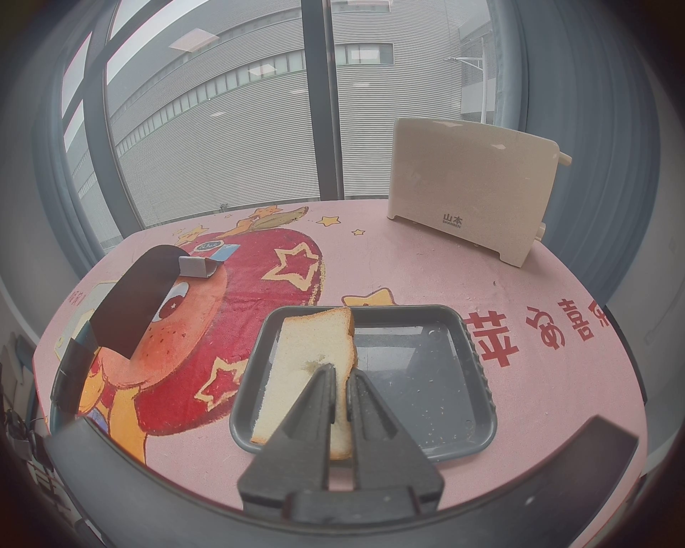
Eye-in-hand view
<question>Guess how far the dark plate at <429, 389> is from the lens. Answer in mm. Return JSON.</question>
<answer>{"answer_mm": 103}</answer>
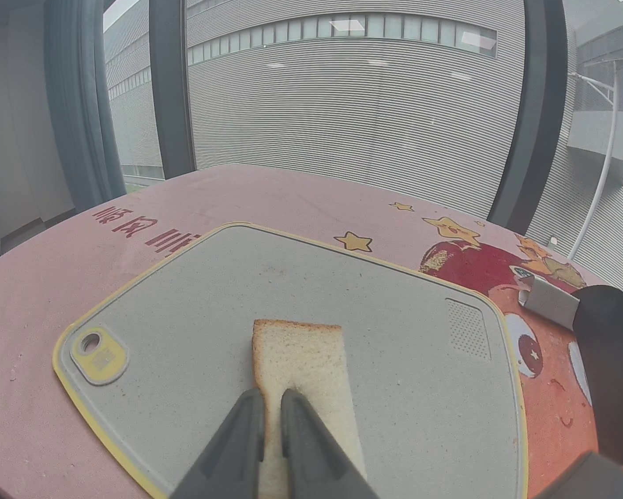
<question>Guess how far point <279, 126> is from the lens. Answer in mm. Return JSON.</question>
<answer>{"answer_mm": 904}</answer>
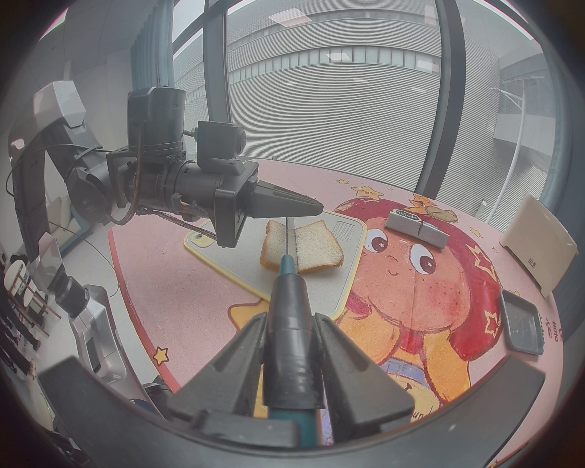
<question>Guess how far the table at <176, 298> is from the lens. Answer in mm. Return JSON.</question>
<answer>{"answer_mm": 157}</answer>
